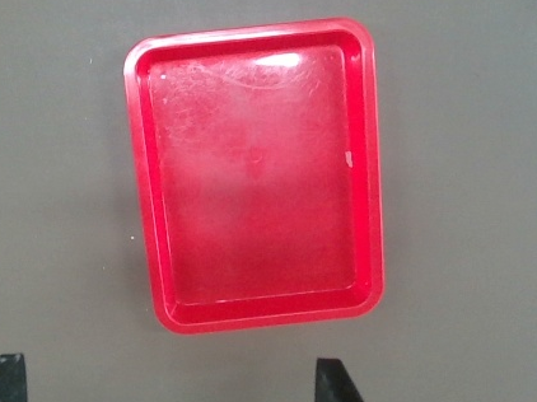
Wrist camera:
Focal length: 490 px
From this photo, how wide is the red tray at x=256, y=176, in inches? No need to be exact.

11 in.

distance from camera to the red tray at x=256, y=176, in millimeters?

568 mm.

